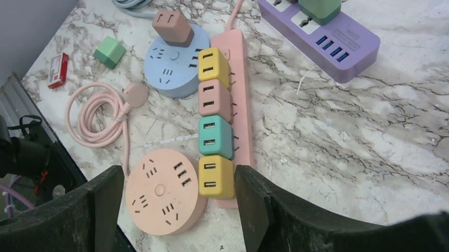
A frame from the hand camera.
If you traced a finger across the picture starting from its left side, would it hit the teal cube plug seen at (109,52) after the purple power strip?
no

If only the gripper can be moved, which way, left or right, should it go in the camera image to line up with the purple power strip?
right

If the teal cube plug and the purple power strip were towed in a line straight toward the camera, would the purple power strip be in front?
yes

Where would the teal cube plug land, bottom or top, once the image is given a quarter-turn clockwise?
top

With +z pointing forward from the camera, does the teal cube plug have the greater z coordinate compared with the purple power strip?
yes

